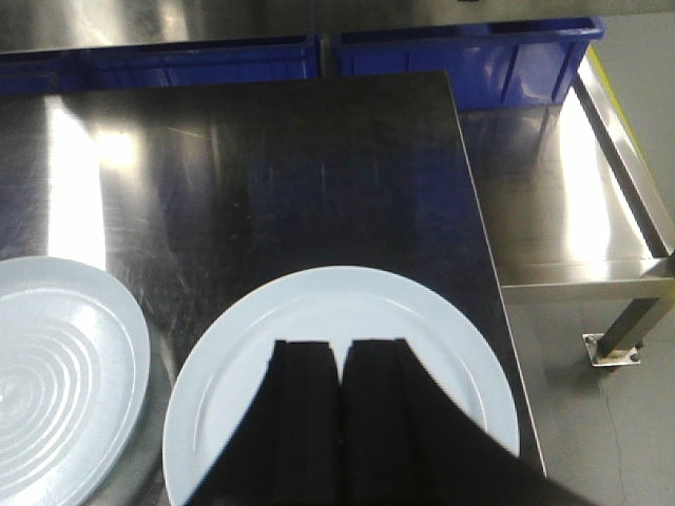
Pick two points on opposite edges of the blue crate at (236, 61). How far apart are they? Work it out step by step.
Physical span ~ 40.9 cm
Edge pixels: (89, 70), (318, 56)
Span in pixels = sqrt((318 - 89)**2 + (70 - 56)**2) = 229 px
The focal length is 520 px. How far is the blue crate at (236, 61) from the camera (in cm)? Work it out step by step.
Depth = focal length * physical span / span in pixels = 520 * 40.9 / 229 = 92.9 cm
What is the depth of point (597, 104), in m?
1.051
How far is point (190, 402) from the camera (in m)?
0.295
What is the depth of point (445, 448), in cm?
7.9
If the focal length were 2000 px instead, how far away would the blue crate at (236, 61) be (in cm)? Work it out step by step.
Depth = focal length * physical span / span in pixels = 2000 * 40.9 / 229 = 357.2 cm
